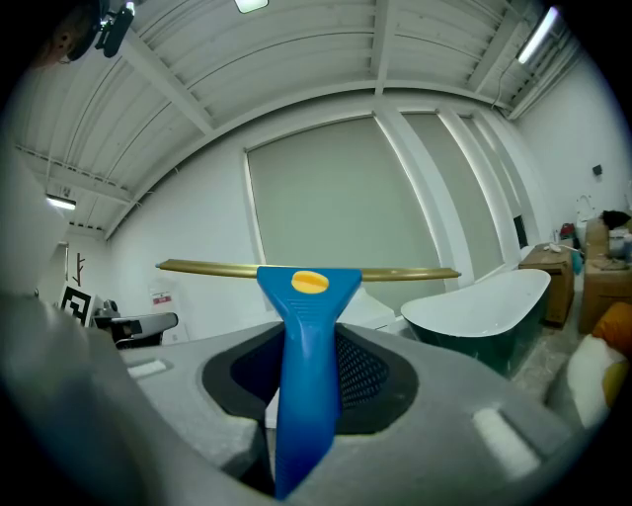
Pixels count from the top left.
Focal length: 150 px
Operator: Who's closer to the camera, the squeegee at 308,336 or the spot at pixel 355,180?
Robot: The squeegee at 308,336
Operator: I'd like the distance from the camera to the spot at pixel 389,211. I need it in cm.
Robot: About 118.9 cm
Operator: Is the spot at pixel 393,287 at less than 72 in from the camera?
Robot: Yes
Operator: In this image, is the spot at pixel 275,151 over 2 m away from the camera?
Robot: No
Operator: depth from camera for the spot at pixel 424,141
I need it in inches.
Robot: About 45.9 in
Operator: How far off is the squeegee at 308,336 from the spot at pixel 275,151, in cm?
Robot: About 176.2 cm
